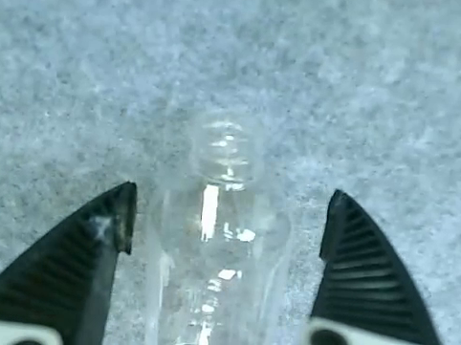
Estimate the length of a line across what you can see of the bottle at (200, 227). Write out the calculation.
Real span ~ 4.8 cm
Endpoints: (146, 227), (291, 228)
Span in pixels = sqrt((291 - 146)**2 + (228 - 227)**2) = 145 px
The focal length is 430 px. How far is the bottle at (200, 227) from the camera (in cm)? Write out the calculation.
Depth = focal length * real span / span in pixels = 430 * 4.8 / 145 = 14.2 cm
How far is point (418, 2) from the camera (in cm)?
11.3
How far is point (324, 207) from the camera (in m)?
0.142
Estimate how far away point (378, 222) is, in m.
0.143
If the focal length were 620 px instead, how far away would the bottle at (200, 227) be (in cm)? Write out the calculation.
Depth = focal length * real span / span in pixels = 620 * 4.8 / 145 = 20.5 cm
